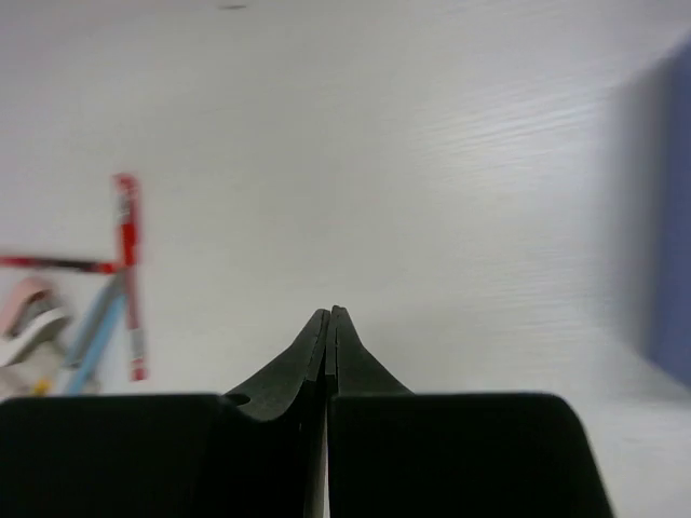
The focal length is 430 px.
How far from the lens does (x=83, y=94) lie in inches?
12.20

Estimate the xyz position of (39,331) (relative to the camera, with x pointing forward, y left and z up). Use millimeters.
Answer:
(307, 224, -51)

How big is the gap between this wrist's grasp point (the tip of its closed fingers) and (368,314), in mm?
120

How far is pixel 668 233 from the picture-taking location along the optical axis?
0.223 m

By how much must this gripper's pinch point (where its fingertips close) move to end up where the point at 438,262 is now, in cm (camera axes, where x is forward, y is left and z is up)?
(10.6, -6.0, 1.9)

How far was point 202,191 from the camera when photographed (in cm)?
29.0

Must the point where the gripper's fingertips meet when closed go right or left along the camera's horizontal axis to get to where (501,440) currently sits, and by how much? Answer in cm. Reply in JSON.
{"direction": "right", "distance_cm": 1.6}

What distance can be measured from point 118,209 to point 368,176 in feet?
0.607

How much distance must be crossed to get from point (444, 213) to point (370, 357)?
6.73 inches

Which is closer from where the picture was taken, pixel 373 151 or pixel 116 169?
pixel 373 151

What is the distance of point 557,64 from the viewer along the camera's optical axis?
23.4 centimetres

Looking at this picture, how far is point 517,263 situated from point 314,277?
0.402 feet

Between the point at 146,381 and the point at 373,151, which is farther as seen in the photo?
the point at 146,381

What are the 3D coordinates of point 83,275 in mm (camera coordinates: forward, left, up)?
(317, 198, -10)

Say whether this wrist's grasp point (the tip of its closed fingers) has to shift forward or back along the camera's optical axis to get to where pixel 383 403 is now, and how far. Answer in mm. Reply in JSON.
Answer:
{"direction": "back", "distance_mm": 116}

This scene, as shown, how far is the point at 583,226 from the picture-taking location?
23.5 cm

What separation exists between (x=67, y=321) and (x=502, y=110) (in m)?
0.339

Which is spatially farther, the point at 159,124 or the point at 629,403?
the point at 159,124

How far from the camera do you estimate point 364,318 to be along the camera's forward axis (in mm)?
267

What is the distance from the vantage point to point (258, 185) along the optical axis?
280 mm

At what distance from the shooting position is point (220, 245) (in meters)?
0.289

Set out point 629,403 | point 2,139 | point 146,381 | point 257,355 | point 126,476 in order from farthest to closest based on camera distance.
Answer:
point 2,139 → point 146,381 → point 257,355 → point 629,403 → point 126,476

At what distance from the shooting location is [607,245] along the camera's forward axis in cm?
23.3

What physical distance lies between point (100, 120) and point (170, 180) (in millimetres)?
74

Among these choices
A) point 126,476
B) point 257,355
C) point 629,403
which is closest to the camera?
point 126,476

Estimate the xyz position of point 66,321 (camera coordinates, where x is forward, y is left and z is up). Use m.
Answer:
(0.321, 0.214, -0.045)

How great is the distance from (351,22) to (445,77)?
0.224 ft
